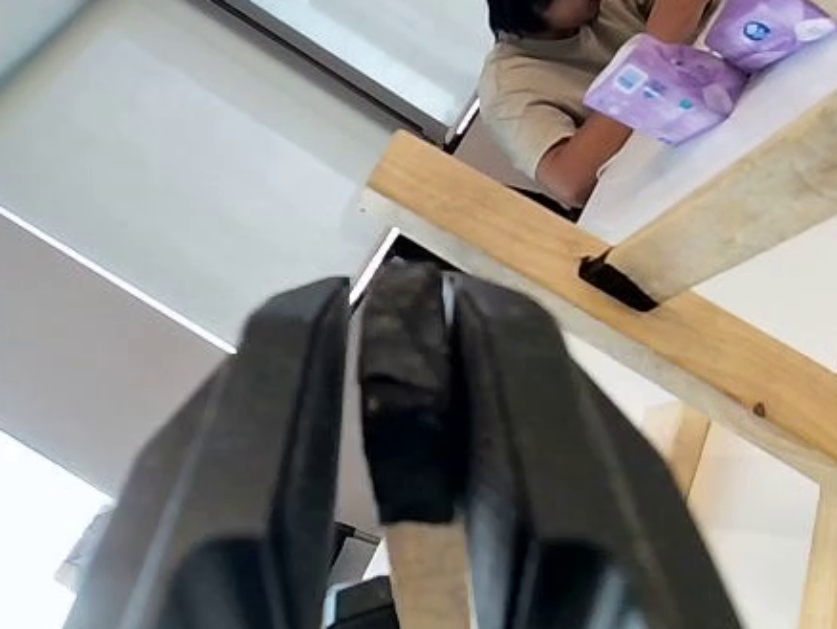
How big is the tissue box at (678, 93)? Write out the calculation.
True size ≈ 12.4 cm
Endpoints: (612, 62), (726, 116)
Size in the image = sqrt((726 - 612)^2 + (116 - 62)^2) = 126 px
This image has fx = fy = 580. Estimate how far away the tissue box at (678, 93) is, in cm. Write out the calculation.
Distance = focal length * true size / size in the image = 580 * 12.4 / 126 = 57.1 cm
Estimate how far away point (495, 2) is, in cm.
100.8
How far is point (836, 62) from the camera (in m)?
0.45
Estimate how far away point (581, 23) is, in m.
1.01
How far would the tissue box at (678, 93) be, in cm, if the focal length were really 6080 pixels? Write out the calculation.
Distance = focal length * true size / size in the image = 6080 * 12.4 / 126 = 598.3 cm
